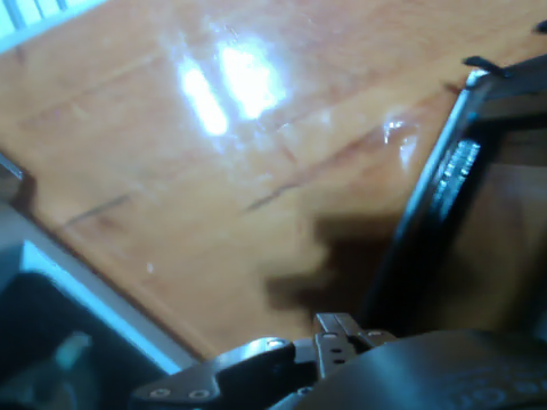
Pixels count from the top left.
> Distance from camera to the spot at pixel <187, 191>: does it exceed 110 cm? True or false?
false
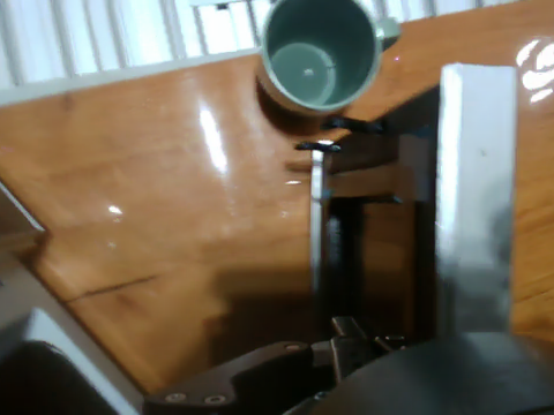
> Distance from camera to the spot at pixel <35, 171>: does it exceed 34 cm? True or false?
true
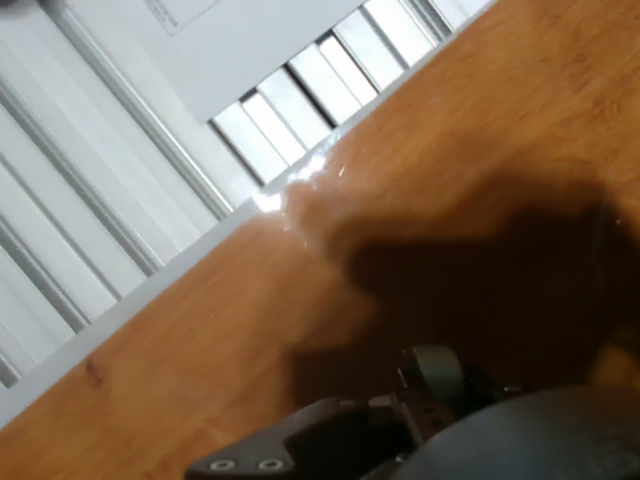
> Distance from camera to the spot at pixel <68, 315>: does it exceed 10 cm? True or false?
true
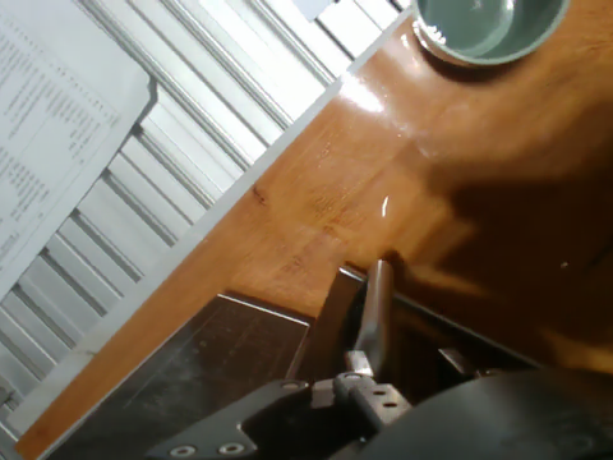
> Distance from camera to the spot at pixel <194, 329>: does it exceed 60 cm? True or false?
false
